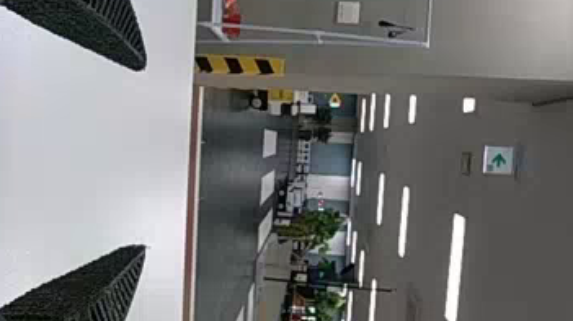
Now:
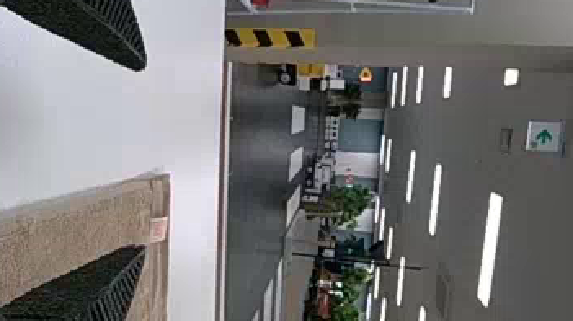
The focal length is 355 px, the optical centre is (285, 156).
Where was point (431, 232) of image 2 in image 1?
[401, 253]
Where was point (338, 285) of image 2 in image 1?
[311, 311]
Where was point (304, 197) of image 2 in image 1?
[276, 221]
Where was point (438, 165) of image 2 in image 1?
[405, 188]
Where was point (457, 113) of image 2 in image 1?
[421, 137]
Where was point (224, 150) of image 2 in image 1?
[195, 174]
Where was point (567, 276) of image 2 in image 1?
[524, 292]
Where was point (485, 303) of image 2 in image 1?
out of view
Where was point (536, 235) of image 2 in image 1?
[496, 254]
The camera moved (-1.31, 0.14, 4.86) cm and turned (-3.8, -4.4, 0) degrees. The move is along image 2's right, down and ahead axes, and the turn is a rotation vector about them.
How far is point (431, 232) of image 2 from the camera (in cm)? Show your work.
Same point in image 1: (401, 253)
Lens distortion: small
Corrected for the turn = (401, 253) rotated by (3.8, 4.4, 0) degrees = (430, 230)
Disparity in y = 230 - 232 = -2 px, too small to triangulate
Depth ≈ 640.2 cm
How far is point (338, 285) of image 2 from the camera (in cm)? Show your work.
Same point in image 1: (311, 311)
Lens distortion: small
Corrected for the turn = (311, 311) rotated by (3.8, 4.4, 0) degrees = (338, 285)
Disparity in x = 338 - 338 = 0 px, too small to triangulate
Depth ≈ 1024.7 cm
